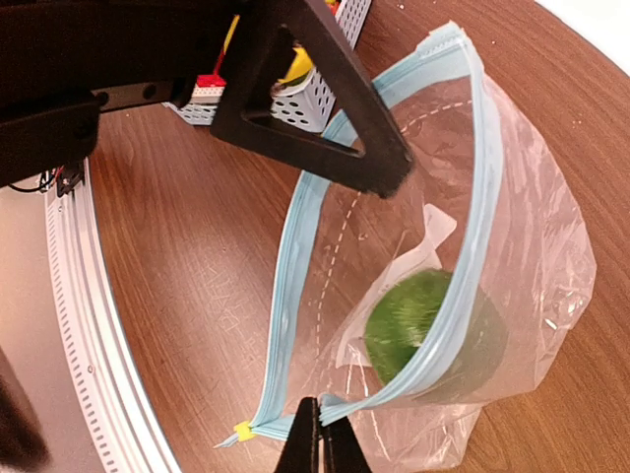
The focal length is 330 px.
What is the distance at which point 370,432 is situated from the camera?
0.24m

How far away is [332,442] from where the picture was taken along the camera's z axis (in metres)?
0.07

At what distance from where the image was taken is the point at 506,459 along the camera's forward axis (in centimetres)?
20.5

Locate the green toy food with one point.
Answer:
(423, 320)

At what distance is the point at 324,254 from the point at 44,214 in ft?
1.71

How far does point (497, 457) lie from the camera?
0.681 ft

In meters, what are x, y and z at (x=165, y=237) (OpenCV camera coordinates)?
(-0.177, 0.004, 0.357)

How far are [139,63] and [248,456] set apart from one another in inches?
12.40

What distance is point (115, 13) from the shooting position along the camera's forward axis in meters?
0.06

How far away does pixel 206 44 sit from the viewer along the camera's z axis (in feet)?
0.32

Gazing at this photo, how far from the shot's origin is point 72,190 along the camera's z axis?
445mm

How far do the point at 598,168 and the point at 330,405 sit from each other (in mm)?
347

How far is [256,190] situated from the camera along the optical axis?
1.124 feet

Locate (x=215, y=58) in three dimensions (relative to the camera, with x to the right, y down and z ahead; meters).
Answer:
(-0.038, -0.063, 0.105)

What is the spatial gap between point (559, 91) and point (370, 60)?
0.748ft

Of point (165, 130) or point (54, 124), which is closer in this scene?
point (54, 124)

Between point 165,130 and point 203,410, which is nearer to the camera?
point 203,410

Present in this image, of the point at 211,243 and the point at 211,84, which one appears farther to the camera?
the point at 211,243
